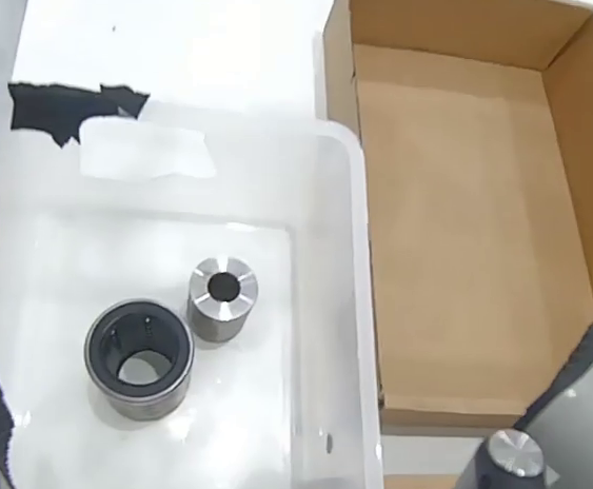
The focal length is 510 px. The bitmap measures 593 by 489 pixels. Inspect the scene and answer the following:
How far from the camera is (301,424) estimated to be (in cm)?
29.9

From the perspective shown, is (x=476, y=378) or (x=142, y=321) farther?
(x=476, y=378)

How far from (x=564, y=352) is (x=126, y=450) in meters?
0.303

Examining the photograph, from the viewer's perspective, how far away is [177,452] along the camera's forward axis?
0.279 meters

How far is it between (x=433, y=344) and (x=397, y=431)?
66mm

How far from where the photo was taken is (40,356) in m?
0.283

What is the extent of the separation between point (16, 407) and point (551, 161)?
43.5 centimetres

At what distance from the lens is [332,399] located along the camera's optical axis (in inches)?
10.09

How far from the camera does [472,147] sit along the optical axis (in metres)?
0.420

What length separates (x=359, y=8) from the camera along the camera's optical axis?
414mm

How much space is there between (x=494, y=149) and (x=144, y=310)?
0.315 metres

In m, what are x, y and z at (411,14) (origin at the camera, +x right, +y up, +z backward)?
(0.088, 0.180, -0.421)

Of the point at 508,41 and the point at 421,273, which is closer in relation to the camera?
the point at 421,273

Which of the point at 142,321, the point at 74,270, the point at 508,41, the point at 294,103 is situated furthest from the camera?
the point at 508,41

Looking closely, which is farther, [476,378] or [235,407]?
[476,378]

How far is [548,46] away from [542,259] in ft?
0.629

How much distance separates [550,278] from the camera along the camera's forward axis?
0.383 meters

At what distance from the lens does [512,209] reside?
403mm

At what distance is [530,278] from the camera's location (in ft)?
1.242

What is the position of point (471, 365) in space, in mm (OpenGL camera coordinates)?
(116, -81, -338)

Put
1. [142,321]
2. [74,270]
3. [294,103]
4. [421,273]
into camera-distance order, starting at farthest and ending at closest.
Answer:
[294,103], [421,273], [74,270], [142,321]

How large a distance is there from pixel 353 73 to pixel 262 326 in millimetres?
173

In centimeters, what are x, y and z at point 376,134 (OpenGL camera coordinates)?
(5.9, 8.4, -40.5)
